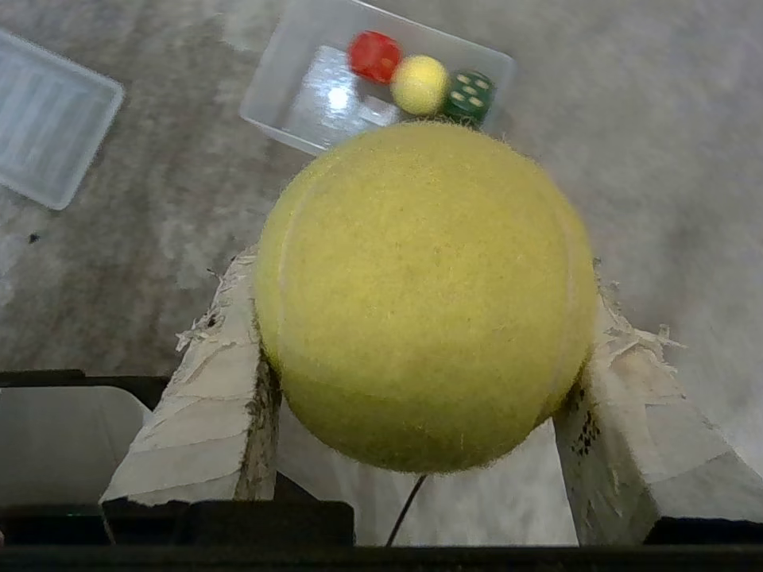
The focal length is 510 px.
For the fuzzy yellow-green tennis ball near column 419, row 84, the width is 0.065 m.
Edge to edge, the red die near column 373, row 50 spans 0.060 m.
The red die near column 373, row 50 appears at a camera distance of 0.593 m.
The dark green die near column 472, row 90 has a depth from the camera of 0.586 m.
